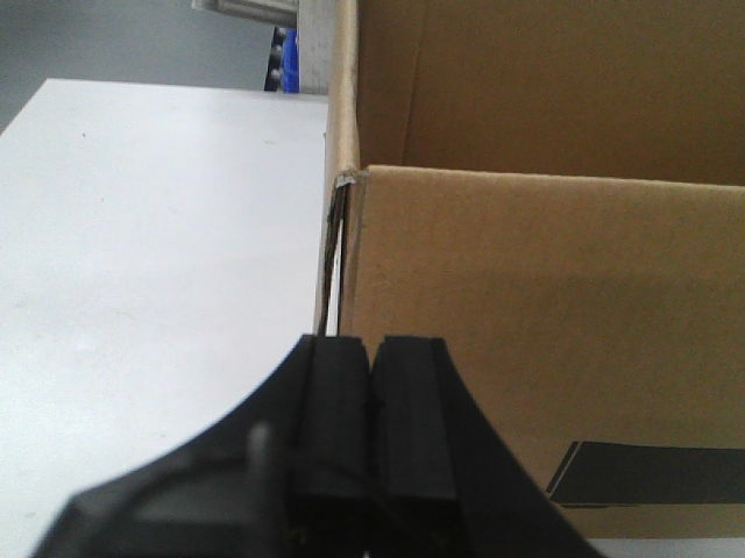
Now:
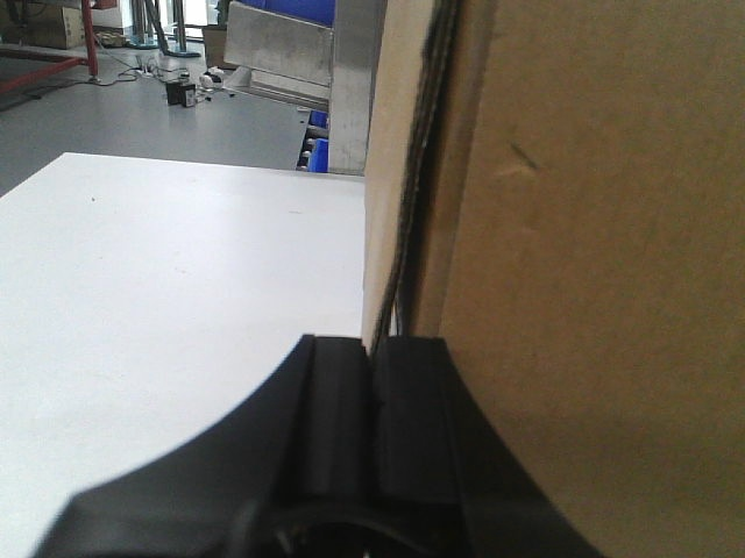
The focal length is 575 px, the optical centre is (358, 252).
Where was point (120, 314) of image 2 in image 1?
[128, 255]
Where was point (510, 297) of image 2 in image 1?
hidden
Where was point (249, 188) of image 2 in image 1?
[226, 116]
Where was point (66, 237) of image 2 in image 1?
[67, 179]
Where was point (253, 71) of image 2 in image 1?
out of view
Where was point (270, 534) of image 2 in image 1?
on the gripper
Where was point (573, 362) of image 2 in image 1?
hidden
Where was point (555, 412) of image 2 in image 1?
hidden
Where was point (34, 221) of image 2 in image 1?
[34, 162]
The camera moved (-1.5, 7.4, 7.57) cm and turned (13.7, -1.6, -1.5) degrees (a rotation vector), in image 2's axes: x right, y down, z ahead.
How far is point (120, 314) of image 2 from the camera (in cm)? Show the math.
Match in image 1: (128, 255)
Lens distortion: small
Corrected for the turn = (128, 255) rotated by (-13.7, 1.6, 1.5) degrees = (138, 388)
Parallax in y = 388 − 314 = 74 px
Pixels from centre = 388 − 252 = 136 px
Depth = (focal length × move down − pixels from centre × move ahead) ÷ parallax = (575 × 7.4 − 136 × 7.57) ÷ 74 = (4255 − 1029.52) ÷ 74 = 3225.48 ÷ 74 = 43.6 cm
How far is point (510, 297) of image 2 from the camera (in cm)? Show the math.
Match in image 1: hidden, so can't triangulate
Depth ≈ 11.2 cm
